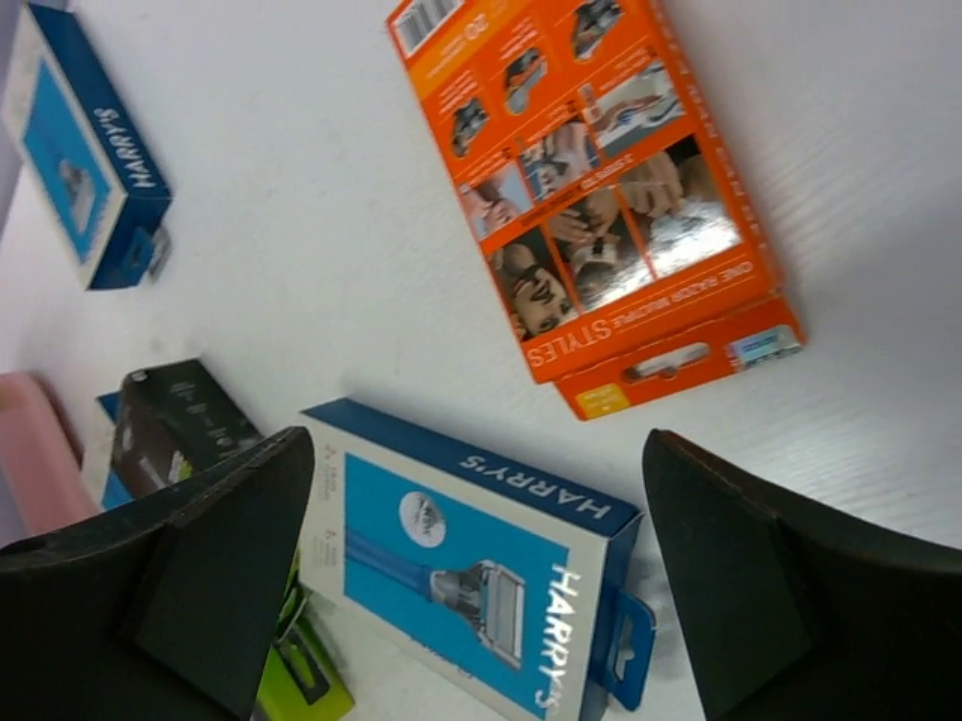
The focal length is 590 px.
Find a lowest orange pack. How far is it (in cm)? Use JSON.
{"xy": [612, 221], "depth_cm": 21.2}
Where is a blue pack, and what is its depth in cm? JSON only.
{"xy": [486, 562], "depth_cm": 26.7}
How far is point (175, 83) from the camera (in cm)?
40.0
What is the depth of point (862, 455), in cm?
20.2
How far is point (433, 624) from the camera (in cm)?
29.4
